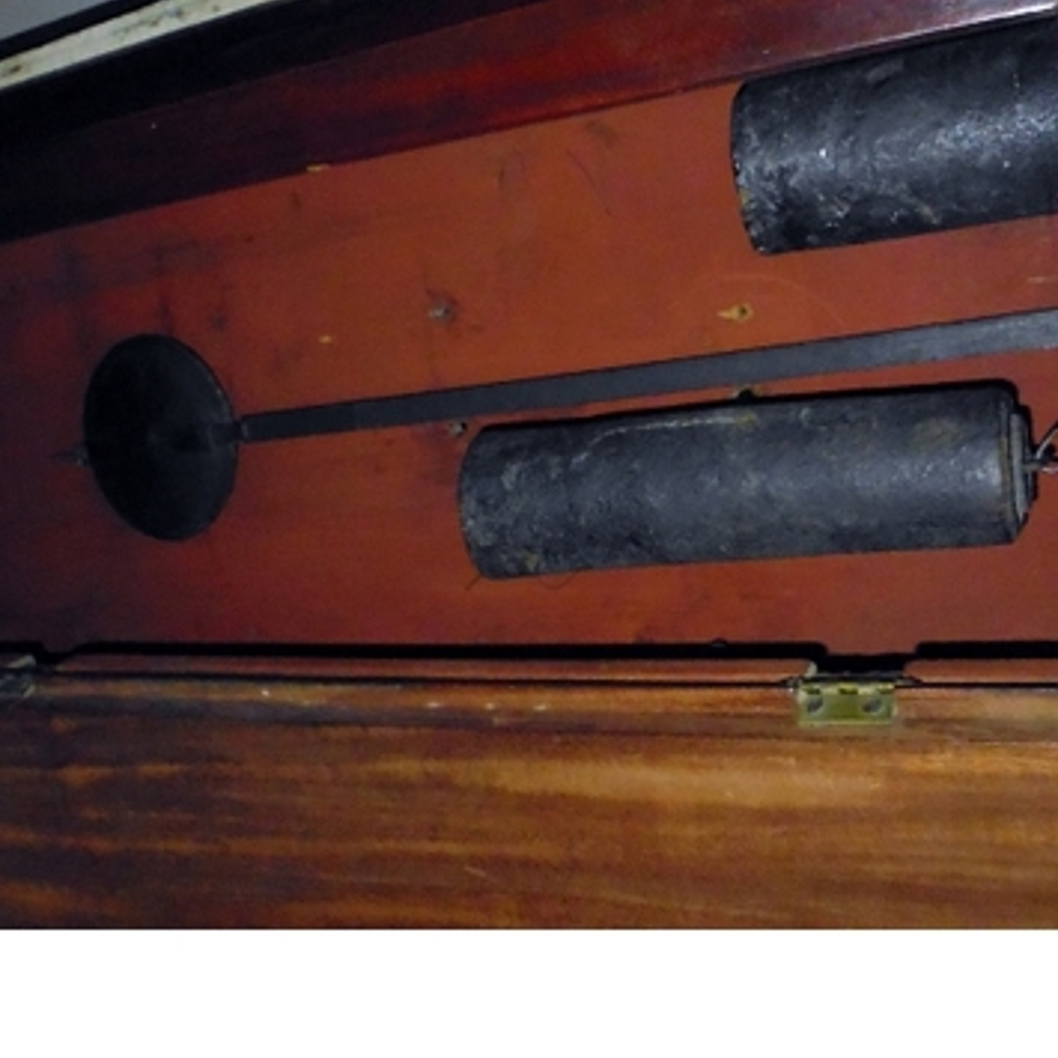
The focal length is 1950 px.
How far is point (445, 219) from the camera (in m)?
1.03
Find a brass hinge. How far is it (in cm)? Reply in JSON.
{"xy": [844, 701], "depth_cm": 88.5}
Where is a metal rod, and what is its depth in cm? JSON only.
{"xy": [678, 374], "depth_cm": 97.2}
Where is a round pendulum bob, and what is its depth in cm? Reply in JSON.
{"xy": [159, 436], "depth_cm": 112.9}
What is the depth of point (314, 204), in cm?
107.1
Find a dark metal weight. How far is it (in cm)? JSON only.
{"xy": [752, 481], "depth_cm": 90.3}
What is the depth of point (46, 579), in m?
1.21
